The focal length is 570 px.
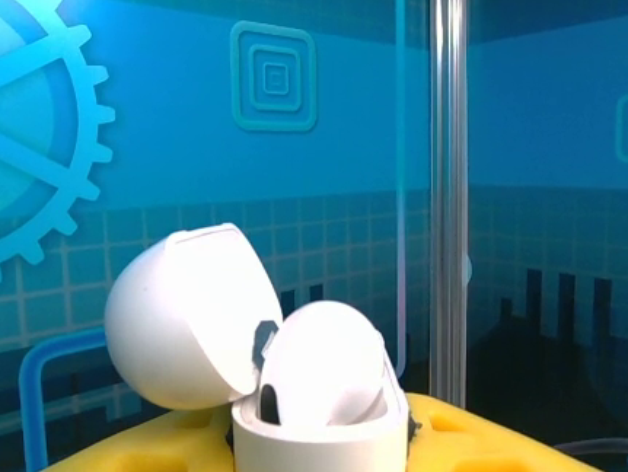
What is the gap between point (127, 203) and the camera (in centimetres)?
52.8

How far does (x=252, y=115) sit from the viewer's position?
60.8cm

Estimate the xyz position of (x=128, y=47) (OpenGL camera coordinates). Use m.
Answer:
(-0.171, 0.174, -0.517)

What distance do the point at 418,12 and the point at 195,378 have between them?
0.776m

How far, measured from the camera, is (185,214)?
0.567 meters

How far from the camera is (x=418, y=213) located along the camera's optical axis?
31.06 inches

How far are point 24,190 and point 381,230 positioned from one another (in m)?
0.431

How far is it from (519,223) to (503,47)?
9.02 inches

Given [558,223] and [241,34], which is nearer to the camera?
[241,34]

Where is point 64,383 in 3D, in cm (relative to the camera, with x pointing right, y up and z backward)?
(-22.1, -13.1, -50.4)

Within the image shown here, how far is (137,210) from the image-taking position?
1.756 ft

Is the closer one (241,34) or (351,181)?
(241,34)

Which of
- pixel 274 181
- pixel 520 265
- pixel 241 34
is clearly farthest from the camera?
pixel 520 265

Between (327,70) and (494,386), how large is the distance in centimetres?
48.5

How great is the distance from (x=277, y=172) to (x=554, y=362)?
16.66 inches

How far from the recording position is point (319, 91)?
0.663 meters

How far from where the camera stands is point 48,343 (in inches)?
19.44

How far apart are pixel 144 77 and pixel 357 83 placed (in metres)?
0.276

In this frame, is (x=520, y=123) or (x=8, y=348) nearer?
(x=8, y=348)

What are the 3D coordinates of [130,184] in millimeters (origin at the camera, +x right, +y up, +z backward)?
(-172, 49, -529)

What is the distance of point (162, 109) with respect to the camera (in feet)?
1.781

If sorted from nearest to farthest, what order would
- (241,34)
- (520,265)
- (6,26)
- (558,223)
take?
(6,26) → (241,34) → (558,223) → (520,265)

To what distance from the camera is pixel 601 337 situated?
0.670 m
